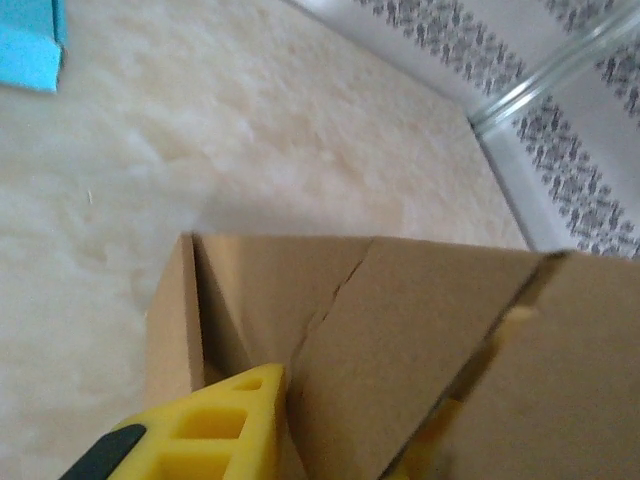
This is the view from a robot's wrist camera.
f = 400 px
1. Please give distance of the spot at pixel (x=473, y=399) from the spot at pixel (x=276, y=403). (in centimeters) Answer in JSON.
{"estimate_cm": 3.8}
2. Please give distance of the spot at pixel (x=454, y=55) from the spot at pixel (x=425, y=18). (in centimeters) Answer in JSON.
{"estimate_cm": 8.8}
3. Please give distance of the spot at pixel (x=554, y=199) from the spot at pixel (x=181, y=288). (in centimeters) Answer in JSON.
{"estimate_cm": 62.9}
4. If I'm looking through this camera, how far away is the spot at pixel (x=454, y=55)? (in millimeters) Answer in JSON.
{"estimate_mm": 572}
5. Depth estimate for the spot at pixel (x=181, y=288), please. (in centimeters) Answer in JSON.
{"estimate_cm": 14.0}
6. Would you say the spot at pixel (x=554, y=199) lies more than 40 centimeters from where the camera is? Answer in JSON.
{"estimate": true}
